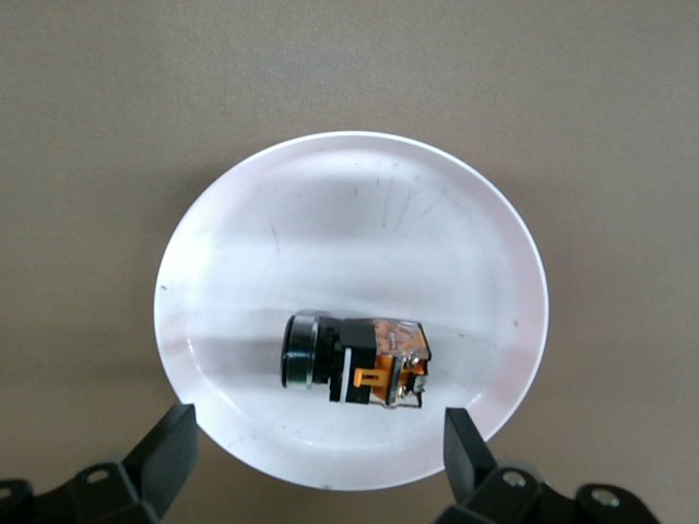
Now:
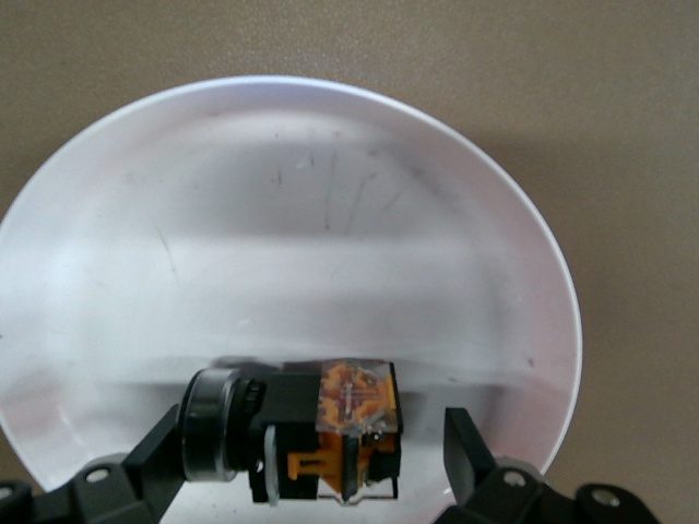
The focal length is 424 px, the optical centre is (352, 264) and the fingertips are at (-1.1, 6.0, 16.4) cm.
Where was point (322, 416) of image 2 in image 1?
[379, 346]
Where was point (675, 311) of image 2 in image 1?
[611, 293]
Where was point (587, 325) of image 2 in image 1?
[552, 301]
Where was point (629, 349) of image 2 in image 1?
[581, 320]
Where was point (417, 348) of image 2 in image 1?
[438, 312]
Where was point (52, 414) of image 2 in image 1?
[184, 342]
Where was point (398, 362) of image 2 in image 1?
[423, 323]
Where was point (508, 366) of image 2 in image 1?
[500, 326]
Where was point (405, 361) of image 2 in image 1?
[429, 323]
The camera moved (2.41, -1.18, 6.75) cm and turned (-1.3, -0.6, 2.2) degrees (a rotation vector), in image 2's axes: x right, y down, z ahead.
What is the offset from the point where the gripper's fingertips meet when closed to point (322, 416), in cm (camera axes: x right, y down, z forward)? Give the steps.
Match in image 1: (379, 346)
Lens distortion: small
Without the rotation = (379, 346) rotated by (1.3, 0.6, -2.2) degrees = (386, 335)
Disparity in y = 335 - 416 = -81 px
Pixels from centre = 335 - 264 = 71 px
Depth = (focal length · move down - pixels from centre · move ahead) / disparity = (424 · (-1.18) - 71 · 6.75) / (-81) = (-500.32 - 479.25) / (-81) = -979.57 / (-81) = 12.1 cm
Right of the camera = (x - centre x) · depth / focal length = (322 - 352) · 12.1 / 424 = -0.9 cm
Down from the camera = (y - centre y) · depth / focal length = (416 - 264) · 12.1 / 424 = 4.3 cm
From the fingertips = (right, down, depth) - fingertips = (-0.9, 4.3, 12.1) - (-1.1, 6.0, 16.4) = (0.2, -1.7, -4.3) cm
Is that point where the fingertips would close? no
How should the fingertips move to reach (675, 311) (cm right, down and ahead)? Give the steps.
Match in image 1: (611, 293)
Lens distortion: small
Without the rotation = (611, 293) rotated by (1.3, 0.6, -2.2) degrees = (618, 273)
Disparity in x = 618 - 675 = -57 px
Pixels from centre = 618 - 352 = 266 px
Depth = (focal length · move right - pixels from centre · move ahead) / disparity = (424 · 2.41 - 266 · 6.75) / (-57) = (1021.84 - 1795.5) / (-57) = -773.66 / (-57) = 13.6 cm
Right of the camera ≈ 10.5 cm
Down from the camera ≈ 1.6 cm
From the fingertips = (right, down, depth) - fingertips = (10.5, 1.6, 13.6) - (-1.1, 6.0, 16.4) = (11.6, -4.4, -2.8) cm
Is that point where the fingertips would close? no
